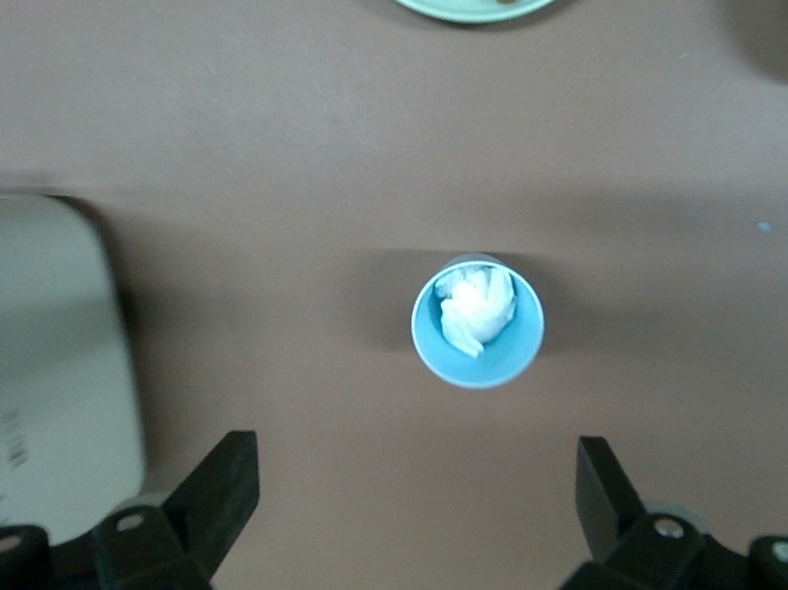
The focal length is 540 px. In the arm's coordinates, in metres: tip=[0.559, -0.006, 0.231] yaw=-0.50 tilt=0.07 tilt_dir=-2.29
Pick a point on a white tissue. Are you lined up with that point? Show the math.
White tissue: at (477, 292)
Where the gripper would land: (441, 308)
Gap right in the picture ≈ 0.024 m
Gap up in the picture ≈ 0.011 m
Picture right, in the arm's axes = (cos(yaw), sin(yaw)) = (cos(-0.50), sin(-0.50)) = (0.878, -0.479)
Picture up, in the arm's axes = (-sin(yaw), cos(yaw)) = (0.479, 0.878)
Move = gap right · picture right + gap up · picture up = 0.024 · (0.878, -0.479) + 0.011 · (0.479, 0.878) = (0.026, -0.002) m
New position = tip + move = (0.559, -0.006) + (0.026, -0.002) = (0.585, -0.008) m
Distance to move = √(0.026² + (-0.002)²) = 0.026 m
Lined up (within 0.02 m)? 0.026 ≥ 0.02, so no
